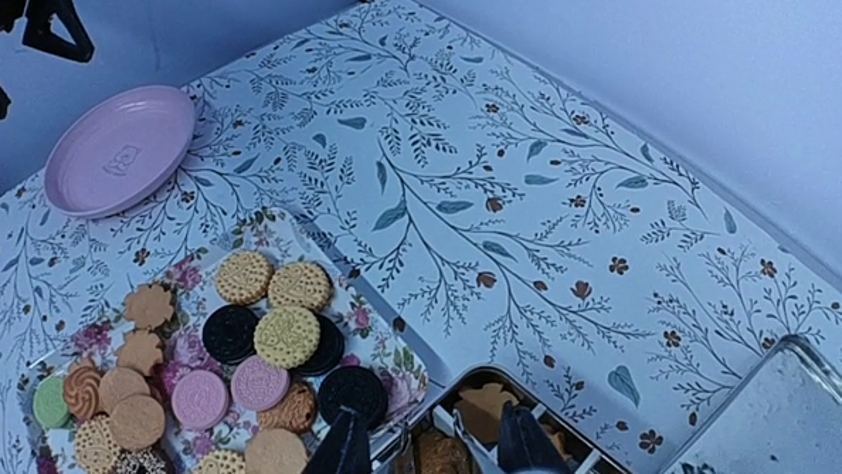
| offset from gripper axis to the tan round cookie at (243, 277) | 144 millimeters left; 129 millimeters down |
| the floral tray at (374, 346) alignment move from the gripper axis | 38 millimeters left; 155 millimeters down |
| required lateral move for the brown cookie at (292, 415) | left |
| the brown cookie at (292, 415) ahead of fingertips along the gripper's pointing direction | 130 millimeters |
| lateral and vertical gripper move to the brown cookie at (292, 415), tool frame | 89 millimeters left; 171 millimeters down |
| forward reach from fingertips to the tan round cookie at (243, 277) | 225 millimeters |
